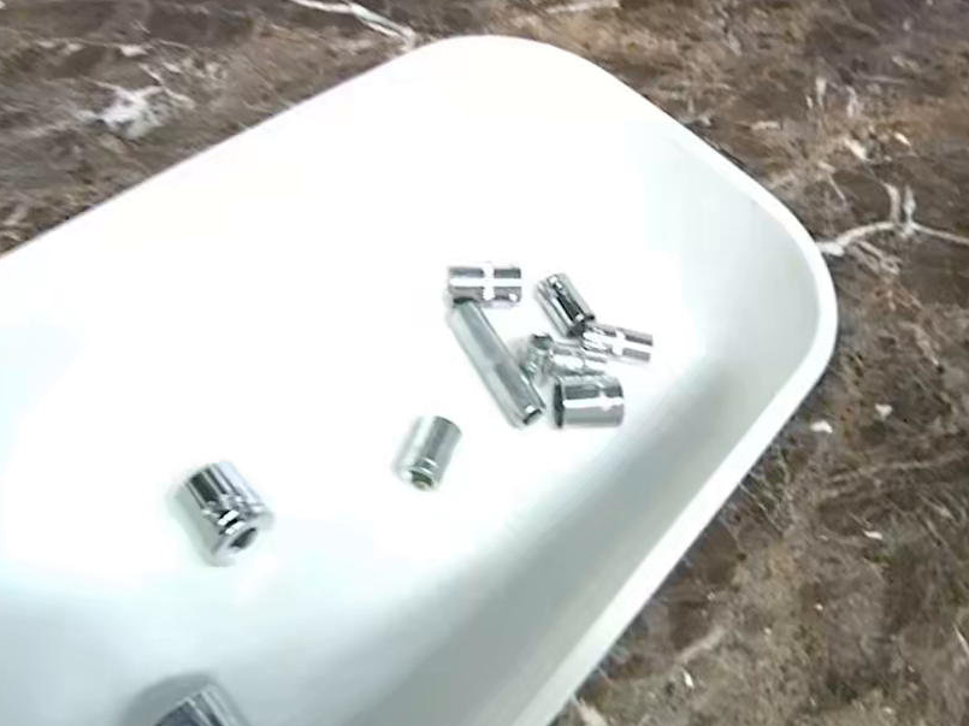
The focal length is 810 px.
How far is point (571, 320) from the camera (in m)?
0.291
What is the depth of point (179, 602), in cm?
21.9
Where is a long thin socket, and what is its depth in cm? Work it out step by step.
Location: (496, 364)
Opposite edges: (455, 302), (533, 421)
Size in pixels = √((533 − 455)² + (421 − 302)²) = 142 px
Actual size ≈ 5.0 cm
Depth = focal length × actual size / size in pixels = 810 × 5.0 / 142 = 28.5 cm
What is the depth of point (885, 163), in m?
0.396
